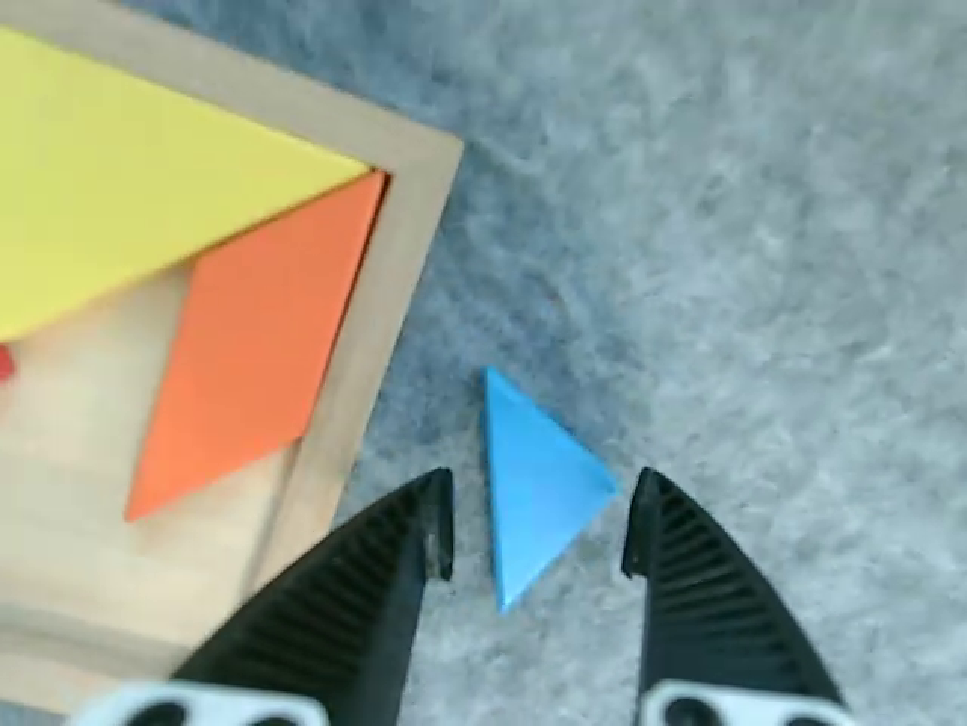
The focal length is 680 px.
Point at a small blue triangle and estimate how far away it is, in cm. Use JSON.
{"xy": [537, 481], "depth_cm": 13.0}
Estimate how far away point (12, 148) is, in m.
0.107
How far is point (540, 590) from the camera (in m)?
0.138
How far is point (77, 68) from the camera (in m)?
0.108
